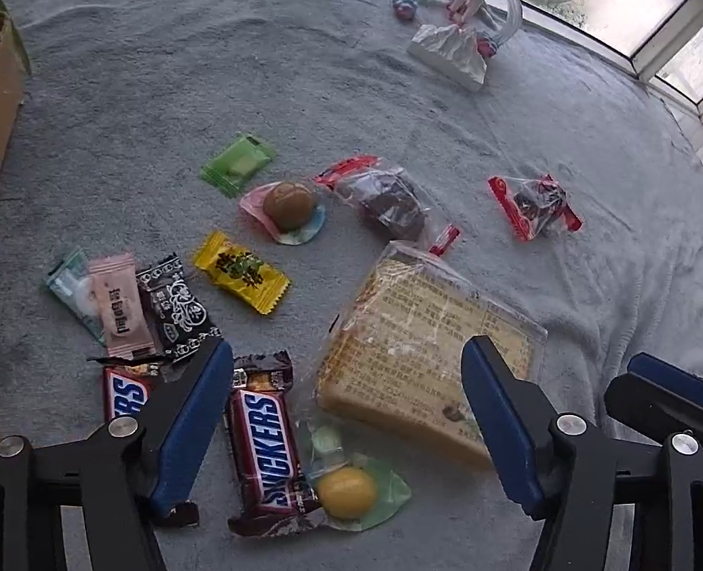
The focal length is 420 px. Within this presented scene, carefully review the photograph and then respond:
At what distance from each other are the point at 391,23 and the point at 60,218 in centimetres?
36.1

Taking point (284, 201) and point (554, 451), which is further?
point (284, 201)

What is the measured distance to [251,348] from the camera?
0.639 ft

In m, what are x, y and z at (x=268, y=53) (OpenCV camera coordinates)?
(-0.064, -0.175, 0.278)

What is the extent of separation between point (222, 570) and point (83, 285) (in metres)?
0.144

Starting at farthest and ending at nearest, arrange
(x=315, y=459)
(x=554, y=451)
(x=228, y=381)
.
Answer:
1. (x=315, y=459)
2. (x=228, y=381)
3. (x=554, y=451)

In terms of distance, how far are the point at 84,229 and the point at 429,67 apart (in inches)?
12.96

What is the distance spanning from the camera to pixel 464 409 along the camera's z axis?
0.608ft

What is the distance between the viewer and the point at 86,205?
18.4 centimetres

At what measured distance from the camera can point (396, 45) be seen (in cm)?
34.9

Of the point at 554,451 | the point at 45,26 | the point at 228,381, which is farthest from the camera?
the point at 45,26

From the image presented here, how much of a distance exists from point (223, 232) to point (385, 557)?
187mm

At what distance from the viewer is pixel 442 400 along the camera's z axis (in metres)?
0.182

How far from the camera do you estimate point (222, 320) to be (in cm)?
19.4

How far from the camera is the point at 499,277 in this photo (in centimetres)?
27.5

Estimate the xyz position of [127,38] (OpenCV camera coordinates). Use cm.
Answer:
(-16.5, -17.5, 23.3)

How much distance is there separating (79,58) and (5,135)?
3.49 inches

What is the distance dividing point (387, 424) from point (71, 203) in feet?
0.631

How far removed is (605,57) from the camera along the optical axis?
651mm

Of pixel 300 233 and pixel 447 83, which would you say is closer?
pixel 300 233

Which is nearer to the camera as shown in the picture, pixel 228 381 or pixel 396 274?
pixel 228 381

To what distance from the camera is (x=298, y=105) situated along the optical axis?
26.8 cm

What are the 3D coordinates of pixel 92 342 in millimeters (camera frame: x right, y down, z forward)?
(-118, 29, 164)
